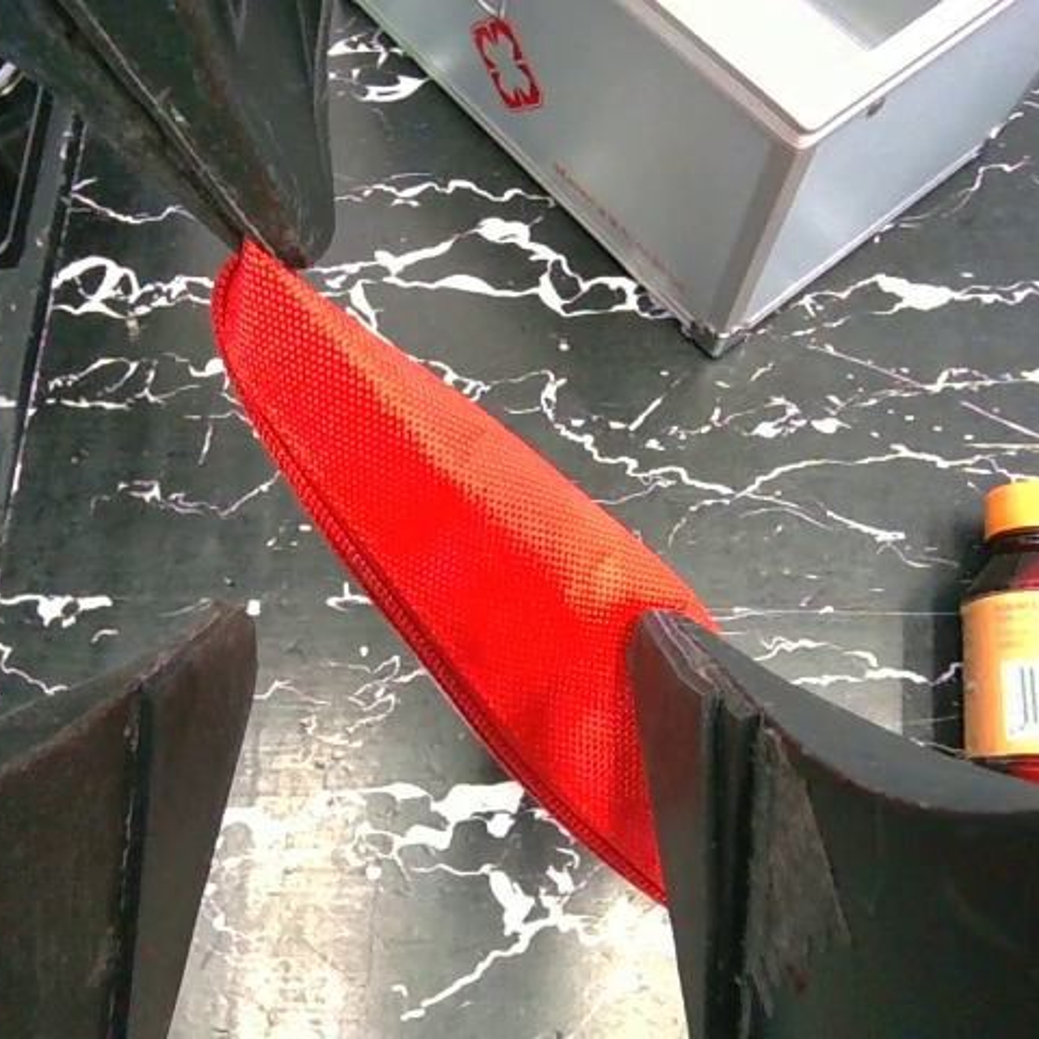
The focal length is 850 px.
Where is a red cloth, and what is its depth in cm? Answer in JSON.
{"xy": [514, 585], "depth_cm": 14.3}
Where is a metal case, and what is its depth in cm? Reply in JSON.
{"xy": [734, 141], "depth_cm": 23.4}
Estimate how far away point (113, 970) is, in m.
0.09
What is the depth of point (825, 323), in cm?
32.4
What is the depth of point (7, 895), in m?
0.07
